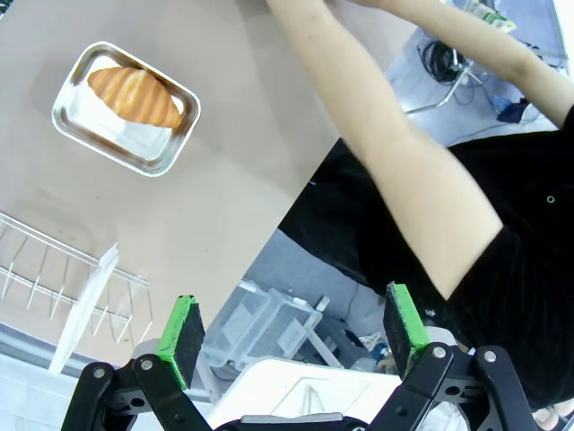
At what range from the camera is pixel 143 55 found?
385 mm

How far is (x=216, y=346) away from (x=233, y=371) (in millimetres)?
182

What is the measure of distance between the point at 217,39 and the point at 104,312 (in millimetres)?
486

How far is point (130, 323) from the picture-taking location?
533 millimetres

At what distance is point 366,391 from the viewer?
1.11 meters

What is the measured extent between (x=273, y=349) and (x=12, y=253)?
1.83 metres

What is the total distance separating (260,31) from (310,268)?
1644mm

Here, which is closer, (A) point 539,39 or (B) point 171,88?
(B) point 171,88

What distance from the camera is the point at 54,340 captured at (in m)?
0.46

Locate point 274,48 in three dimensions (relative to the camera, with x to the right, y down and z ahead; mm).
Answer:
(-20, -278, 473)

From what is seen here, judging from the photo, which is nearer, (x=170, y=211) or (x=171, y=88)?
(x=171, y=88)

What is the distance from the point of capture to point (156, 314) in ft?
1.82

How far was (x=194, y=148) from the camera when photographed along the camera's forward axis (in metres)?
0.48

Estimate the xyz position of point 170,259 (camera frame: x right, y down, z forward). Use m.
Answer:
(-0.198, 0.062, 0.529)

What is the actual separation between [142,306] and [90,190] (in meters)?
0.23

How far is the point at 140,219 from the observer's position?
18.79 inches

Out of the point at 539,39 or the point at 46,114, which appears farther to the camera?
the point at 539,39

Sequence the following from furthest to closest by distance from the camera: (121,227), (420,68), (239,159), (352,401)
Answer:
(420,68)
(352,401)
(239,159)
(121,227)

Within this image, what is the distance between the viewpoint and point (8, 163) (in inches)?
13.31

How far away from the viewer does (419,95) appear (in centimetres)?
181.7

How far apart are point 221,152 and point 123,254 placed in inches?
9.06

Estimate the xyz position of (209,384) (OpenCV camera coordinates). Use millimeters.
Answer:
(-258, 537, 970)

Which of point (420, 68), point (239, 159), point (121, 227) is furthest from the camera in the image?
point (420, 68)
